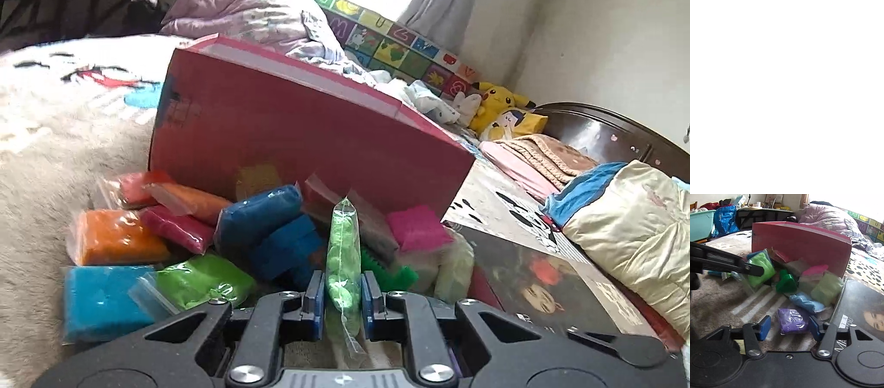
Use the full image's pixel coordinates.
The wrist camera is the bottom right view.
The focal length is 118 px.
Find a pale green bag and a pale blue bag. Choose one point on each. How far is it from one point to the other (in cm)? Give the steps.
Pale green bag: pixel (827, 288), depth: about 20.4 cm
Pale blue bag: pixel (806, 302), depth: about 15.9 cm
Difference across the image: about 4.9 cm
Depth difference = 20.4 - 15.9 = 4.5 cm
Distance = sqrt(difference across the image^2 + depth difference^2) = sqrt(4.9^2 + 4.5^2) = 6.7 cm
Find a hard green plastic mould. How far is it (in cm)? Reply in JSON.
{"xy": [786, 283], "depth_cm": 21.2}
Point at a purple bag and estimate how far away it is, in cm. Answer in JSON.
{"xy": [792, 321], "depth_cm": 13.5}
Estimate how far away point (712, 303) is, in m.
0.178
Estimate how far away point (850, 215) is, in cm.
125.3
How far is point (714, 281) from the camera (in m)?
0.223
